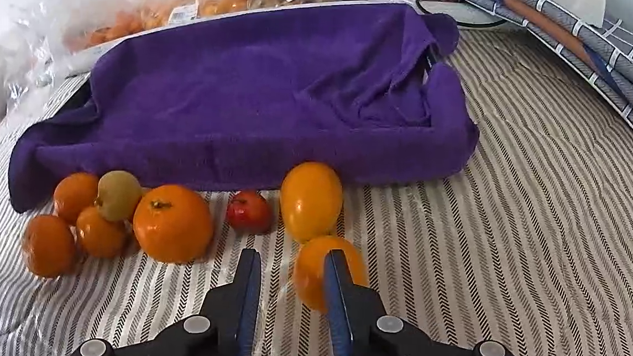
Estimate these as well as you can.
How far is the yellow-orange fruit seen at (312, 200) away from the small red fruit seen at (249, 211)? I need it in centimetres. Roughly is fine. 3 cm
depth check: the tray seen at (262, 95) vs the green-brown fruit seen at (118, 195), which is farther the tray
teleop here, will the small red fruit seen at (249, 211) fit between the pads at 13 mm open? no
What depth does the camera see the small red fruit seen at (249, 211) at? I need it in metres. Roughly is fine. 0.17 m
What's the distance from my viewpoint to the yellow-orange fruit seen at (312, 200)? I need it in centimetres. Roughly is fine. 16 cm
